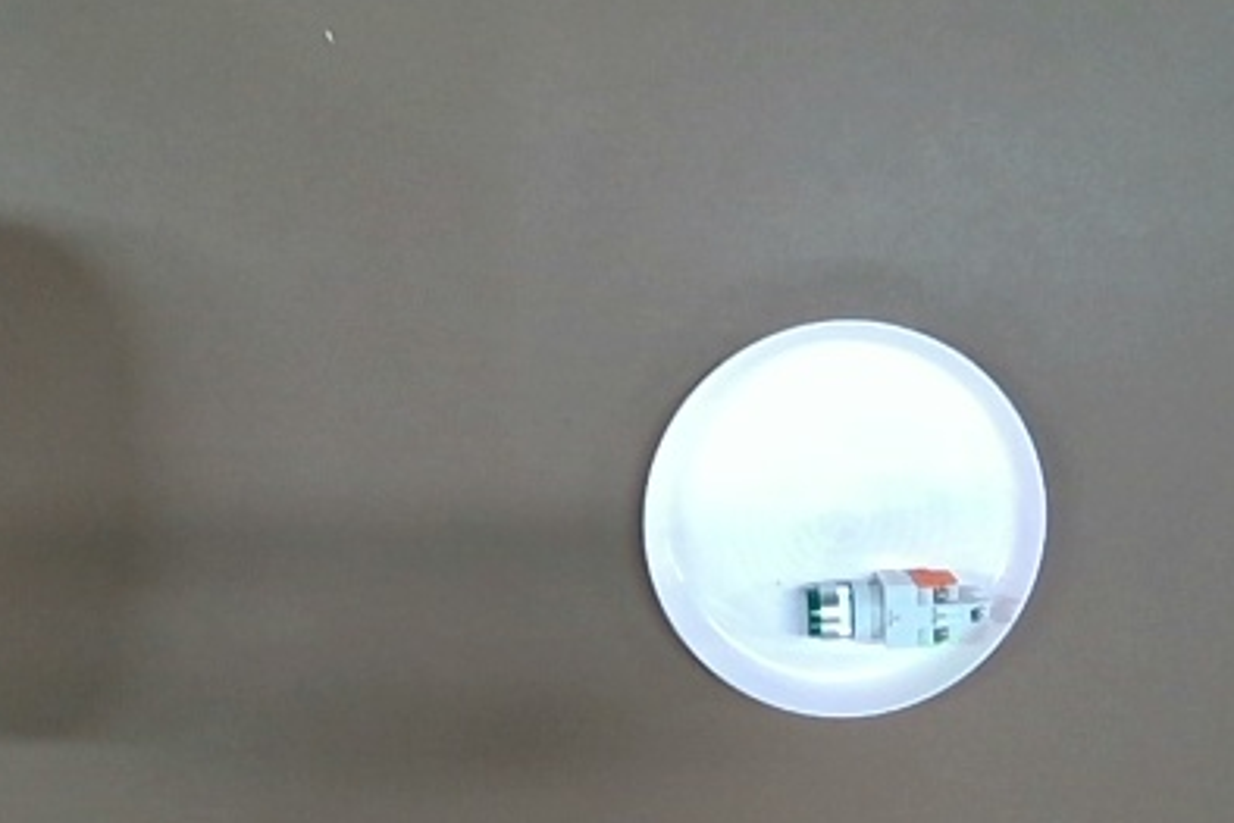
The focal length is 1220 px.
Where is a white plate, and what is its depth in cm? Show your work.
Pixel: (844, 452)
Endpoints: (646, 517), (1044, 517)
Apparent size = 1044 - 646 = 398 px
Actual size ~ 18.6 cm
Depth = focal length * actual size / apparent size = 1220 * 18.6 / 398 = 57.0 cm
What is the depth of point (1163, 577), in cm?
57.8
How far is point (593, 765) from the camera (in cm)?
60.6
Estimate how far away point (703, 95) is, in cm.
54.2
